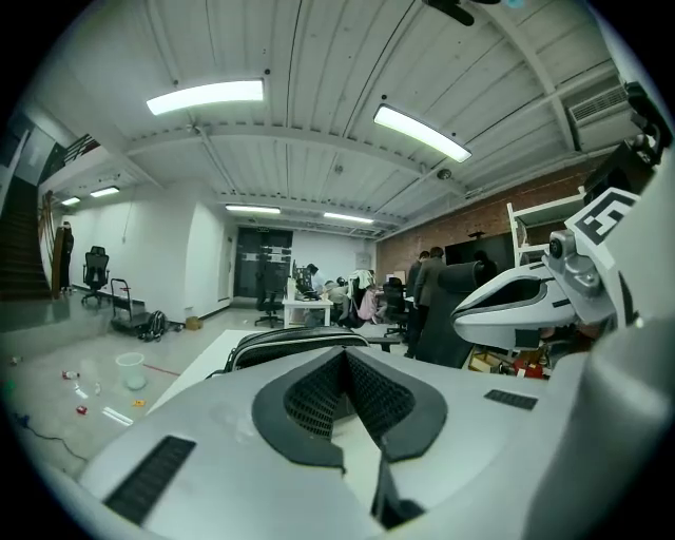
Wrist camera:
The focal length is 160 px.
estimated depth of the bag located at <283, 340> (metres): 0.23
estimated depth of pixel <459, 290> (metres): 0.73
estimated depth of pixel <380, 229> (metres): 4.83
